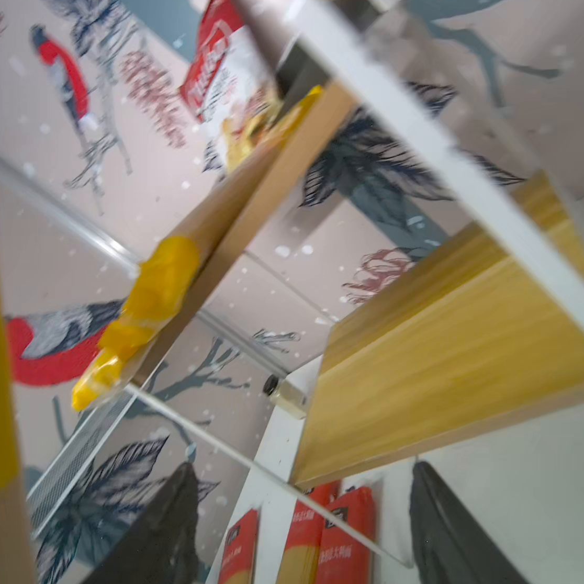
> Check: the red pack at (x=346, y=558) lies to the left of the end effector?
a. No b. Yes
a.
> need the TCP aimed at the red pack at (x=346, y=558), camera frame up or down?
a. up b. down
b.
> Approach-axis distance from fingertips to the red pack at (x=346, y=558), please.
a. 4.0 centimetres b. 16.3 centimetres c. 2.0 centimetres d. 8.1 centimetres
b.
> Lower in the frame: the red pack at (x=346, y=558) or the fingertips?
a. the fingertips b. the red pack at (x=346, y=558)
b.
